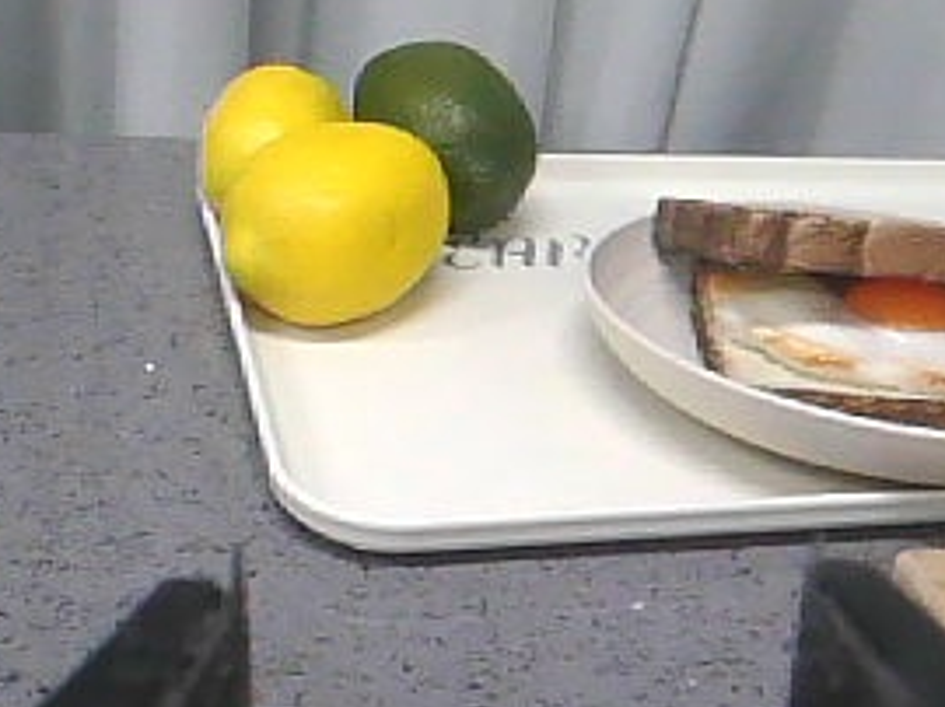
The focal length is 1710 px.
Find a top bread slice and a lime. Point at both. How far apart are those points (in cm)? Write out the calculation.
Top bread slice: at (883, 246), depth: about 51.8 cm
Lime: at (460, 117), depth: about 60.8 cm
Offset in the image plane: about 13.9 cm
Depth offset = 60.8 - 51.8 = 9.0 cm
Distance = sqrt(offset in the image plane^2 + depth offset^2) = sqrt(13.9^2 + 9.0^2) = 16.6 cm
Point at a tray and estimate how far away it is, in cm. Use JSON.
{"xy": [435, 432], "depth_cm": 50.6}
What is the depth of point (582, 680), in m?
0.41
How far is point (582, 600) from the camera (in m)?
0.44
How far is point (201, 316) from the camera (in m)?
0.56
